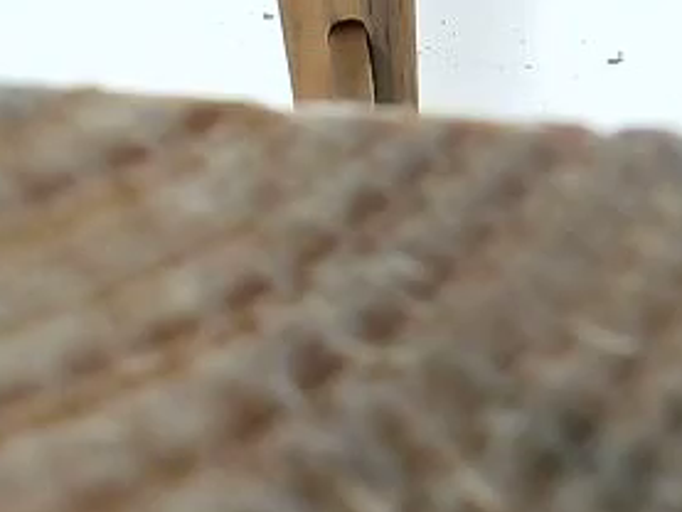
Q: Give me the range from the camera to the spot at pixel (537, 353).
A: Its depth is about 69 millimeters.
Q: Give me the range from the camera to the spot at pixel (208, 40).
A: Its depth is about 419 millimeters.
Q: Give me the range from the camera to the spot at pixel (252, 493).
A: Its depth is about 64 millimeters.
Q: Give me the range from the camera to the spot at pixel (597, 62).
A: Its depth is about 428 millimeters.
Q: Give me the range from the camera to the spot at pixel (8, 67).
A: Its depth is about 392 millimeters.
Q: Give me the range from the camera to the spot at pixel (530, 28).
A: Its depth is about 446 millimeters.
